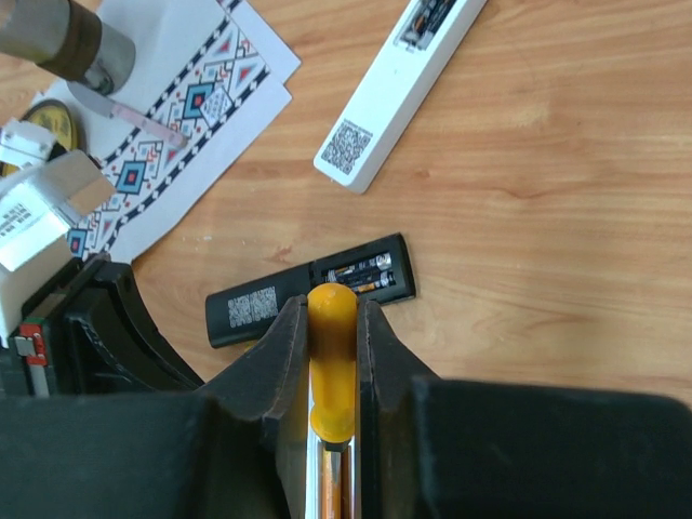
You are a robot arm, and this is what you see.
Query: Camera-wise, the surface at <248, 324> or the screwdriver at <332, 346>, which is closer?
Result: The screwdriver at <332, 346>.
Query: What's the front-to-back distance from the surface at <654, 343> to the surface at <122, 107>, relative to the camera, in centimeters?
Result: About 22.3 cm.
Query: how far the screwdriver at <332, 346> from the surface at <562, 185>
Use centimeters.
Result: About 16.8 cm.
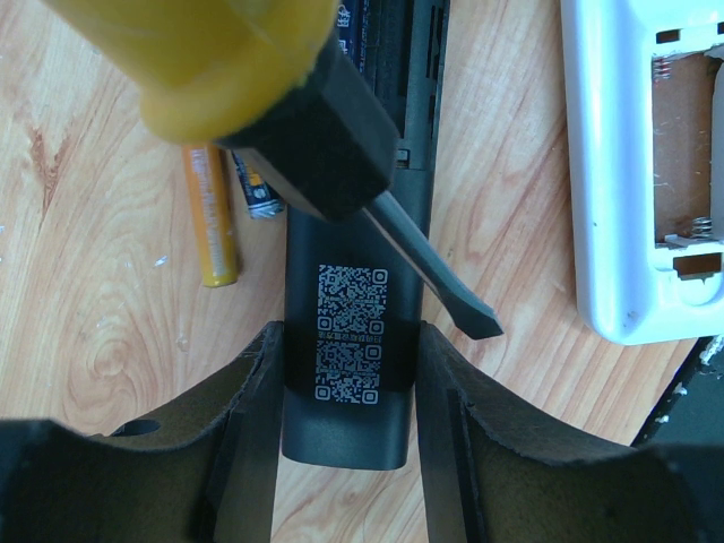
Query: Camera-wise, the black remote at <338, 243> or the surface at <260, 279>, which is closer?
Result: The black remote at <338, 243>.
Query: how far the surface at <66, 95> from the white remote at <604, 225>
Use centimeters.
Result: About 15.4 cm.
